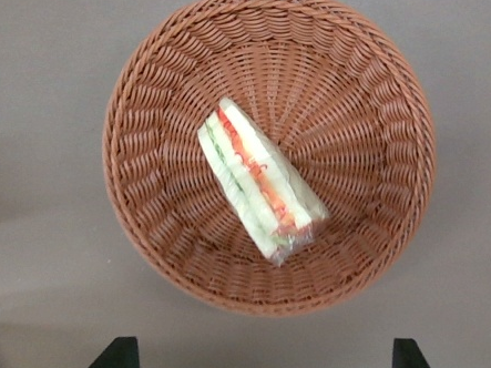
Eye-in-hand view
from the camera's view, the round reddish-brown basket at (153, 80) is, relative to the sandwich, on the left.
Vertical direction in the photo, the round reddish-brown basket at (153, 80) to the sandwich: down.
